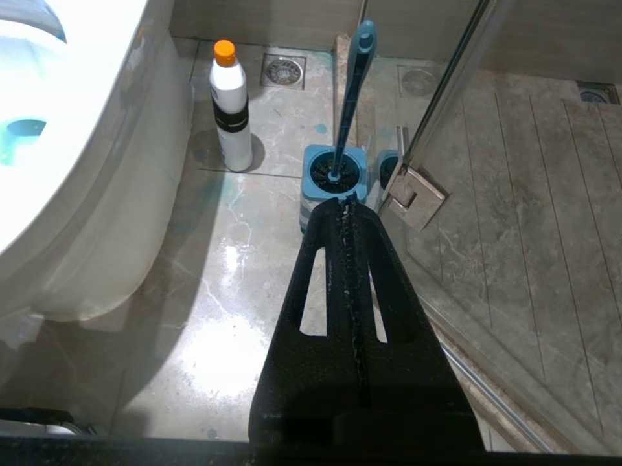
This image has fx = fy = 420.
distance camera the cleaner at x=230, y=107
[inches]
26.7 inches

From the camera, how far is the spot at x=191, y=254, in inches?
30.0 inches

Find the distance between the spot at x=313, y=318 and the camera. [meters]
0.685 meters

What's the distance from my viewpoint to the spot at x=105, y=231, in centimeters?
57.7 centimeters

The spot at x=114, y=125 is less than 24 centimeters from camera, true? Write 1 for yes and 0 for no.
0

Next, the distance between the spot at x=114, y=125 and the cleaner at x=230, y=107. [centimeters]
28.5 centimeters

